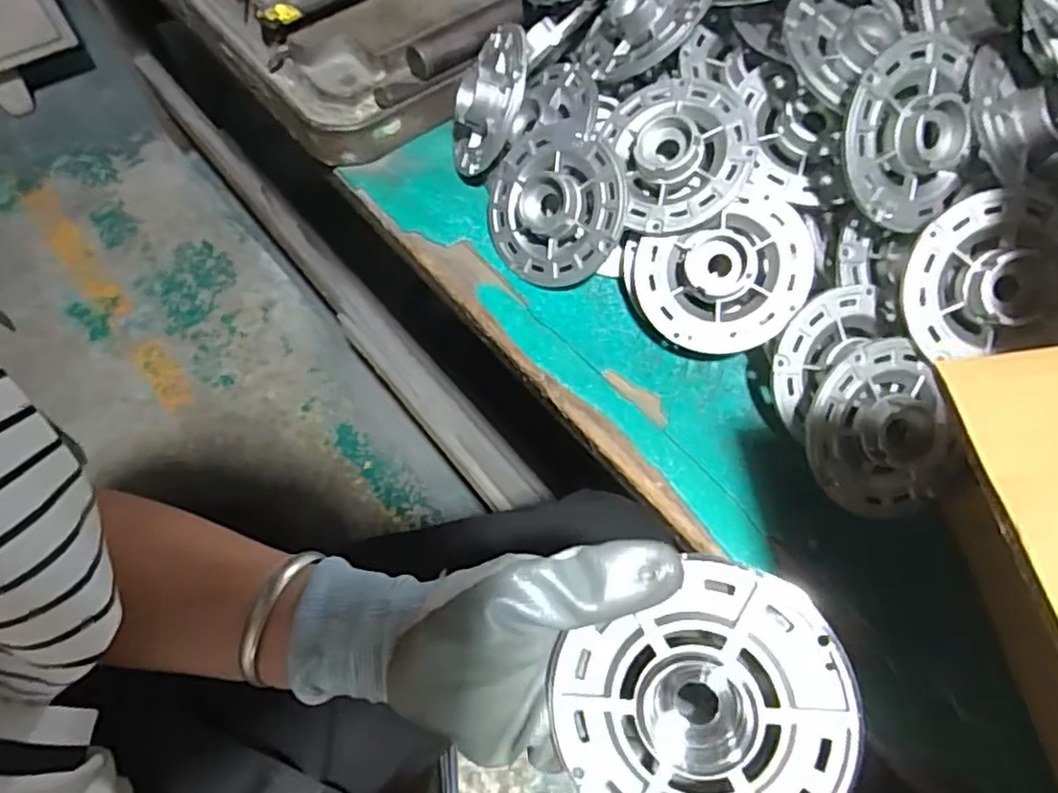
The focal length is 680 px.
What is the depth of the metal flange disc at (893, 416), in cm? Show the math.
Edges: (882, 338), (882, 518)
Real span ≈ 10.9 cm
Apparent span = 518 - 338 = 180 px
Depth = focal length * real span / apparent span = 680 * 10.9 / 180 = 41.2 cm
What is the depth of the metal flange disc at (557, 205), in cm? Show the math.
Edges: (560, 122), (559, 288)
Real span ≈ 11.8 cm
Apparent span = sqrt((560 - 559)^2 + (288 - 122)^2) = 166 px
Depth = focal length * real span / apparent span = 680 * 11.8 / 166 = 48.3 cm
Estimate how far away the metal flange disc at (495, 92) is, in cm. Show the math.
Edges: (513, 23), (465, 179)
Real span ≈ 12.3 cm
Apparent span = sqrt((513 - 465)^2 + (179 - 23)^2) = 163 px
Depth = focal length * real span / apparent span = 680 * 12.3 / 163 = 51.3 cm
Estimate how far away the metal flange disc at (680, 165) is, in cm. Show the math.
Edges: (678, 78), (678, 233)
Real span ≈ 10.5 cm
Apparent span = 233 - 78 = 155 px
Depth = focal length * real span / apparent span = 680 * 10.5 / 155 = 46.1 cm
